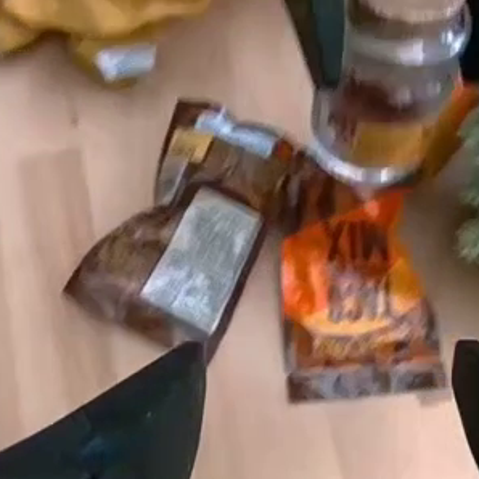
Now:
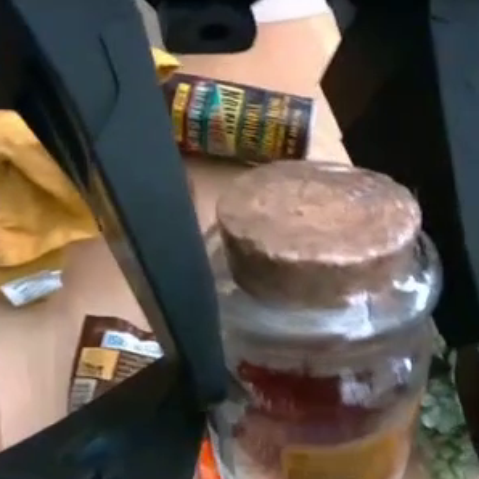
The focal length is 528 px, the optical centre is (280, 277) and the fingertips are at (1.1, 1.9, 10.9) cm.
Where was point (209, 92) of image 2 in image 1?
out of view
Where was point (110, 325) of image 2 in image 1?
[202, 110]
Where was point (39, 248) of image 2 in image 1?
[135, 18]
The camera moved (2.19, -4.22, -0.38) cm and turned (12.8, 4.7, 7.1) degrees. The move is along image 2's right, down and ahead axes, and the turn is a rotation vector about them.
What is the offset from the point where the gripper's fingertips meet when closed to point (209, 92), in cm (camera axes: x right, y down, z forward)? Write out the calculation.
In image 1: out of view, so can't triangulate
Depth ≈ 32.6 cm
Right of the camera = (x - centre x) · depth / focal length = (209 - 280) · 32.6 / 528 = -4.4 cm
Down from the camera = (y - centre y) · depth / focal length = (92 - 277) · 32.6 / 528 = -11.4 cm
From the fingertips = (right, down, depth) - fingertips = (-4.4, -11.4, 32.6) - (1.1, 1.9, 10.9) = (-5.5, -13.3, 21.7) cm
Would closing now pinch that exact spot? no
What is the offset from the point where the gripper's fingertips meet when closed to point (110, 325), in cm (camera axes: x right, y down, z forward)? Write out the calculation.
In image 1: (202, 110)
Lens distortion: small
With the camera's turn undone = (202, 110) rotated by (-12.8, -4.7, -7.1) degrees = (149, 244)
Disparity in y = 244 - 325 = -81 px
Pixels from centre = 244 - 277 = -33 px
Depth = (focal length · move down - pixels from centre · move ahead) / disparity = (528 · (-4.22) - (-33) · (-0.38)) / (-81) = (-2228.16 - 12.54) / (-81) = -2240.7 / (-81) = 27.7 cm
Right of the camera = (x - centre x) · depth / focal length = (110 - 280) · 27.7 / 528 = -8.9 cm
Down from the camera = (y - centre y) · depth / focal length = (325 - 277) · 27.7 / 528 = 2.5 cm
From the fingertips = (right, down, depth) - fingertips = (-8.9, 2.5, 27.7) - (1.1, 1.9, 10.9) = (-10.0, 0.6, 16.8) cm
Would closing now pinch that exact spot? no
